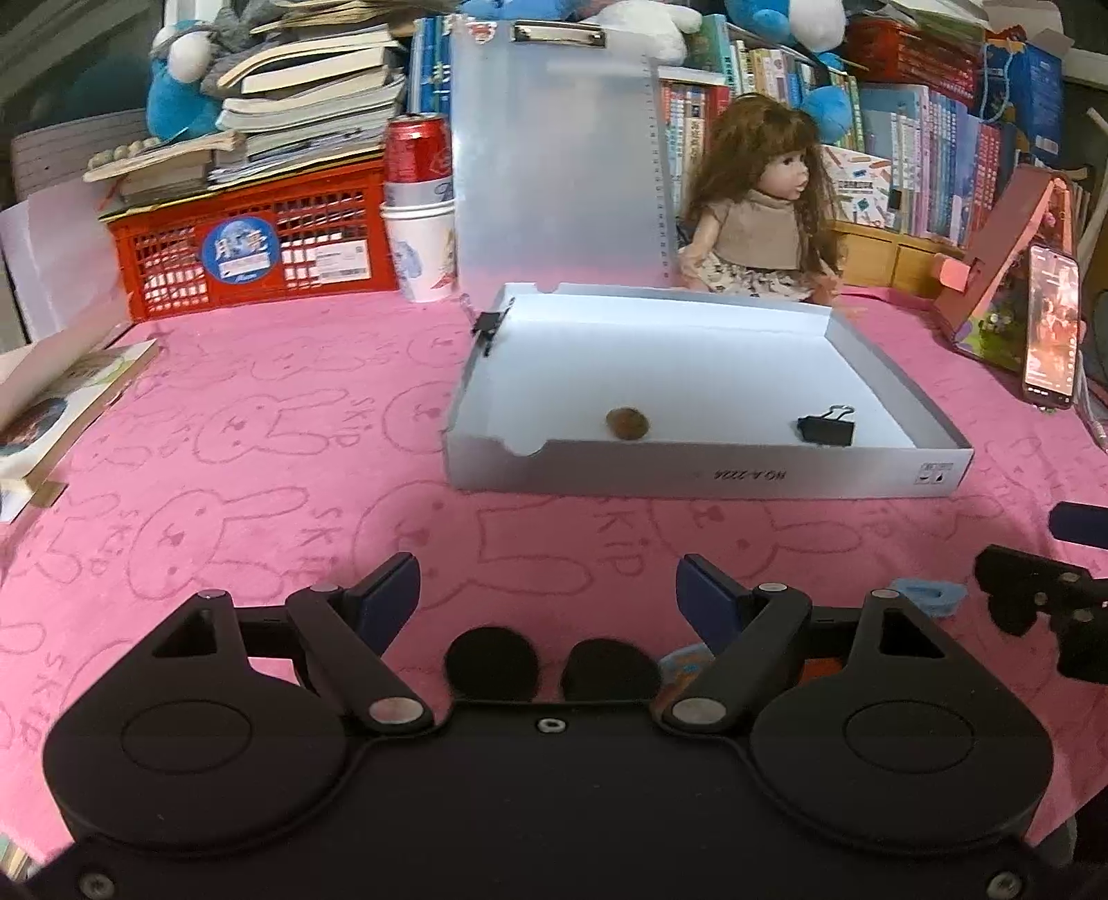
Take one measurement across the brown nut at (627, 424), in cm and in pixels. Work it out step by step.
Actual span ≈ 2.4 cm
Endpoints: (606, 424), (649, 424)
Span in the image = 649 - 606 = 43 px
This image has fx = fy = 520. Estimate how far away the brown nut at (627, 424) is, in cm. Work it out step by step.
Depth = focal length × actual span / span in the image = 520 × 2.4 / 43 = 29.0 cm
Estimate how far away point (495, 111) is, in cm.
44.3
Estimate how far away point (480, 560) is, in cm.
22.0
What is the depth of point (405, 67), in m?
0.43
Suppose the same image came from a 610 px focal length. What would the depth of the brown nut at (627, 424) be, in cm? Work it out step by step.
Depth = focal length × actual span / span in the image = 610 × 2.4 / 43 = 34.0 cm
